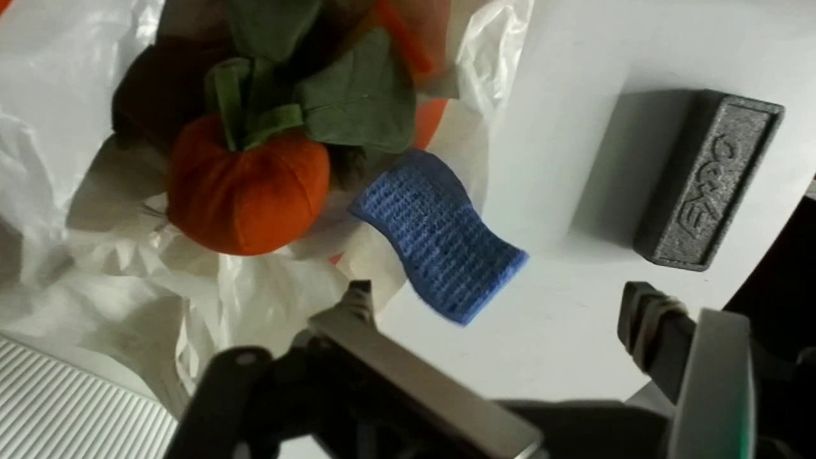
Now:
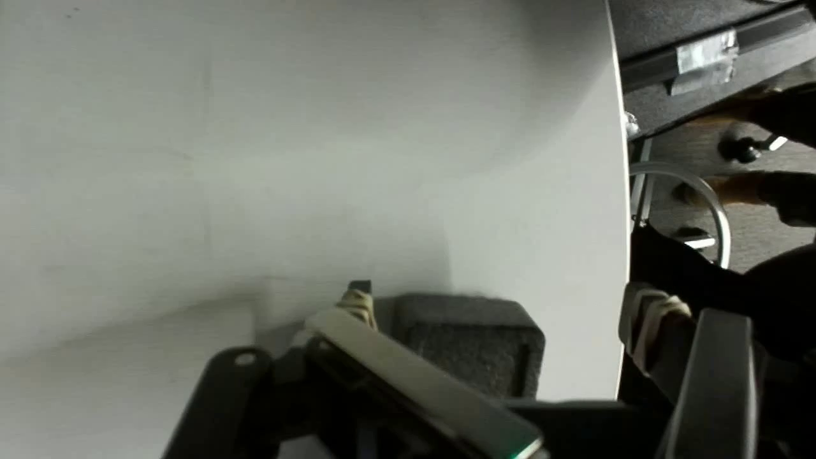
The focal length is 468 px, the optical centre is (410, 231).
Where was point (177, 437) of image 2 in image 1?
on the gripper
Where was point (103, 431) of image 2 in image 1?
[558, 145]
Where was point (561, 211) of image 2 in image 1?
out of view
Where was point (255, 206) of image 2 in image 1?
[682, 35]
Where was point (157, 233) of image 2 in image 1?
[632, 40]
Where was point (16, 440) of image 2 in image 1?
[519, 139]
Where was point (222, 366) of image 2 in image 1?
on the gripper
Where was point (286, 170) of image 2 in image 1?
[705, 18]
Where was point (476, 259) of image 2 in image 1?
[773, 91]
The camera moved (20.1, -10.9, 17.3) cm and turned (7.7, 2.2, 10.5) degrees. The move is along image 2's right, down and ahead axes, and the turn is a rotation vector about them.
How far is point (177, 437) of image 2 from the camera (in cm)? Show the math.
Same point in image 1: it moves with the camera, so can't triangulate
Estimated depth: about 7.9 cm
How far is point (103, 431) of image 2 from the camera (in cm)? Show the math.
Same point in image 1: (558, 145)
Lens distortion: small
Without the rotation = (558, 145) rotated by (-7.7, -2.2, -10.5) degrees = (524, 186)
Disparity in x = 524 - 103 = 421 px
Pixels from centre = 524 - 410 = 114 px
Depth = (focal length * move right - pixels from centre * move ahead) / disparity = (468 * 20.1 - 114 * 17.3) / 421 = (9406.8 - 1972.2) / 421 = 7434.6 / 421 = 17.7 cm
